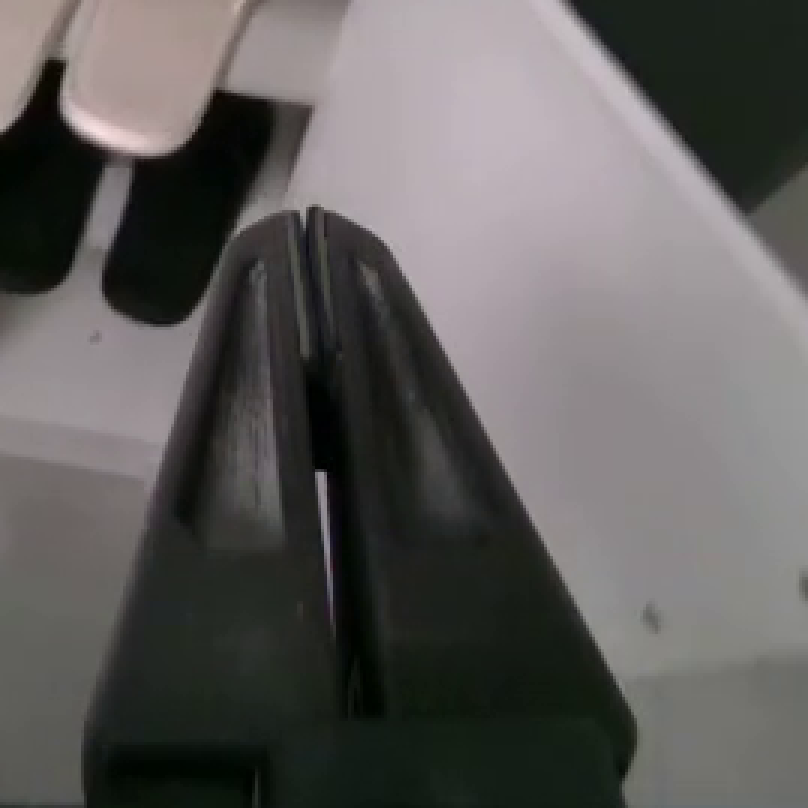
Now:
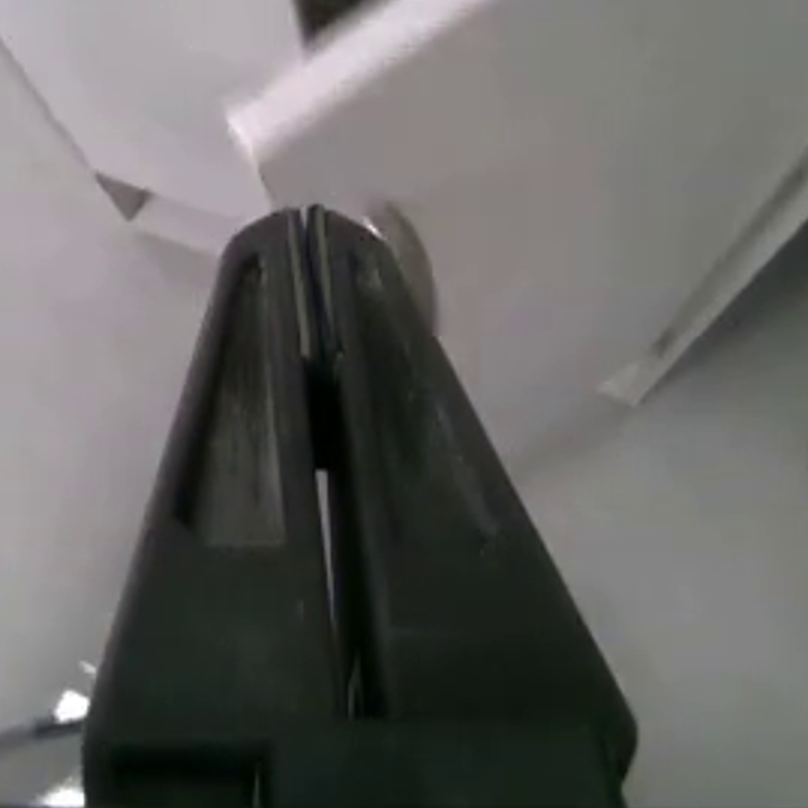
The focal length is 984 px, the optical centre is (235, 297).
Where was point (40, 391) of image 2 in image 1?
out of view
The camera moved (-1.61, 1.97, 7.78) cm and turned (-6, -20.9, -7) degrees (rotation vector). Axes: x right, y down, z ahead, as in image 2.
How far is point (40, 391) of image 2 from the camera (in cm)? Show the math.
In image 1: out of view, so can't triangulate
Depth ~ 111.9 cm
